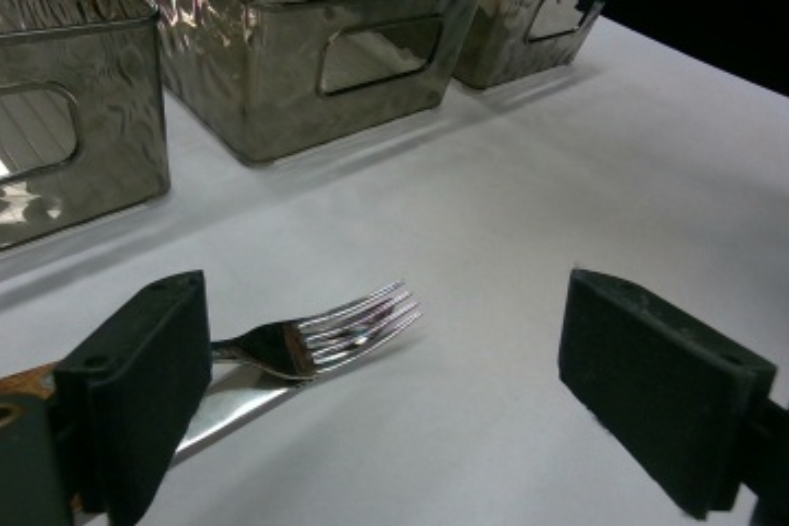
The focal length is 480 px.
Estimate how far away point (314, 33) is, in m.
0.197
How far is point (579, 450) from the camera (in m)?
0.162
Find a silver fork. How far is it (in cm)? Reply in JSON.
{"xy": [345, 329], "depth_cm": 17.6}
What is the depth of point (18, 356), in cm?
14.8
